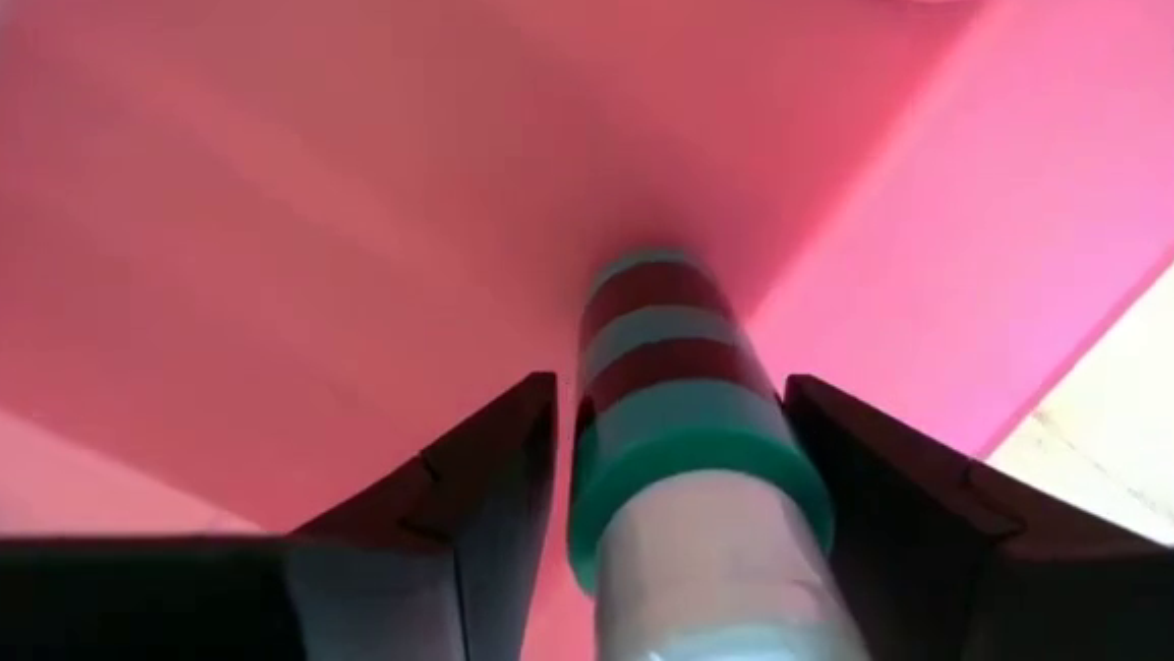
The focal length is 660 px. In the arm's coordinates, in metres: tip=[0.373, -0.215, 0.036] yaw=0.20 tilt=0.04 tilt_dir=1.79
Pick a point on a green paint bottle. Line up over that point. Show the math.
Green paint bottle: at (670, 407)
Spot straight below the gripper: (660, 305)
Error right in the image ≈ -0.003 m
Error up in the image ≈ 0.013 m (measured in the arm's xy plane; from this camera angle, the point appears below the landing spot)
Image right, in the arm's axes = (cos(yaw), sin(yaw)) = (cos(0.20), sin(0.20)) = (0.980, 0.199)
Image up, in the arm's axes = (-sin(yaw), cos(yaw)) = (-0.199, 0.980)
Move = error right * image right + error up * image up = -0.003 * (0.980, 0.199) + 0.013 * (-0.199, 0.980) = (-0.006, 0.012) m
New position = tip + move = (0.373, -0.215) + (-0.006, 0.012) = (0.367, -0.203) m
Length of the move = sqrt((-0.006)^2 + 0.012^2) = 0.013 m
Lined up before moving (within 0.02 m)? 0.013 < 0.02, so yes
